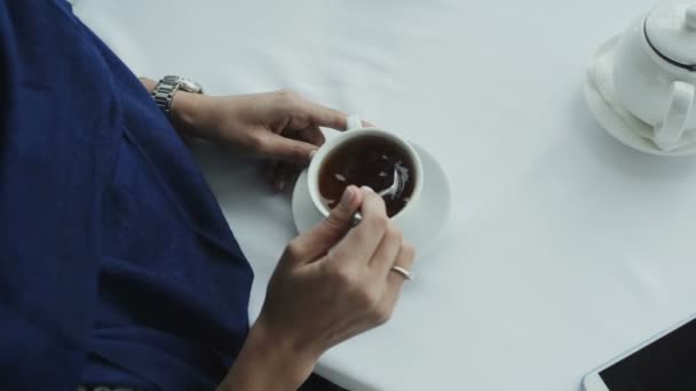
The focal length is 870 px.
The span of the white teacup from edge to edge is 10 centimeters.
From one end to the other, the white saucer at pixel (410, 224) is roughly 14 centimeters.
The white teacup appears at a camera distance of 77 centimeters.
Seen from the camera, the white saucer at pixel (410, 224) lies at a depth of 76 centimeters.
